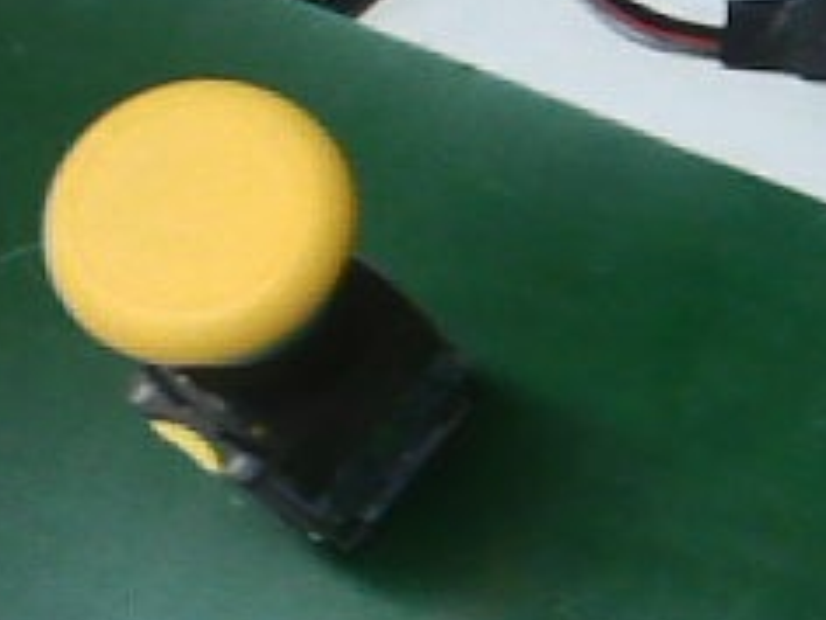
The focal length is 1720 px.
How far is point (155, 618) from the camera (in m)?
0.27
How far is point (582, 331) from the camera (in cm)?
28.2
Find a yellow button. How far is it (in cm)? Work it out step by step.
Position in the image: (201, 218)
Endpoints: (47, 224), (355, 224)
Size in pixels = 355 - 47 = 308 px
Real size ~ 3.5 cm
Distance = focal length * real size / size in pixels = 1720 * 3.5 / 308 = 19.5 cm
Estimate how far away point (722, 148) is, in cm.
37.1
